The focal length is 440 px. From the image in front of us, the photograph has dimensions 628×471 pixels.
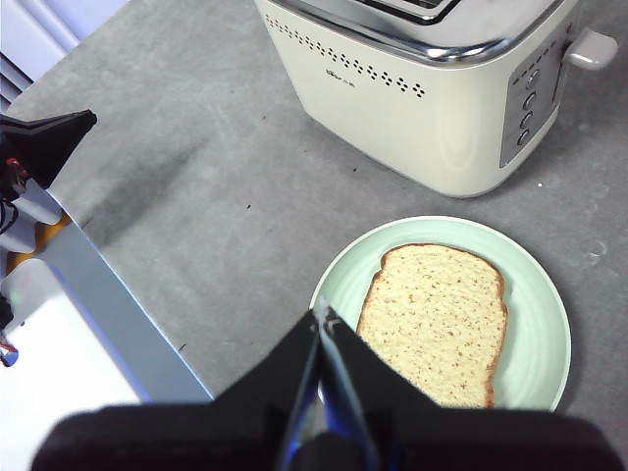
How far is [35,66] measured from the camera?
1.218 m

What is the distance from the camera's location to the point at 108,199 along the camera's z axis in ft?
1.795

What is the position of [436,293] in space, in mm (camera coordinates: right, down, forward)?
(94, 49, 362)

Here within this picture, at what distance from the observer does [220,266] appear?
459 millimetres

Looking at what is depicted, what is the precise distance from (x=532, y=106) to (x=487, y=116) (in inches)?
2.11

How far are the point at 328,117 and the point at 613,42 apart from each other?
244mm

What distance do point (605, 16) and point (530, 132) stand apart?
0.727 feet

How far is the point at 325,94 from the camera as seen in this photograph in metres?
0.411

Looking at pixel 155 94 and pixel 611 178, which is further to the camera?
pixel 155 94

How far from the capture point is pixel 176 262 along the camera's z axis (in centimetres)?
47.7

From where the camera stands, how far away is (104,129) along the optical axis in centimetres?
60.9

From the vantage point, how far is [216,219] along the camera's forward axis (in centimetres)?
48.8

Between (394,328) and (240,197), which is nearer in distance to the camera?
(394,328)

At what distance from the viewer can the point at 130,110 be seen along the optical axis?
0.611 m

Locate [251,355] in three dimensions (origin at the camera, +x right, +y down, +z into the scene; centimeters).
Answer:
(-6.4, 11.2, 40.7)

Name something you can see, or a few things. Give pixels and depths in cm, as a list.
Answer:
- plate (538, 328): 34.2 cm

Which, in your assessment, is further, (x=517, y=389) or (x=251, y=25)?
(x=251, y=25)

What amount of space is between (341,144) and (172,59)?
0.320 meters
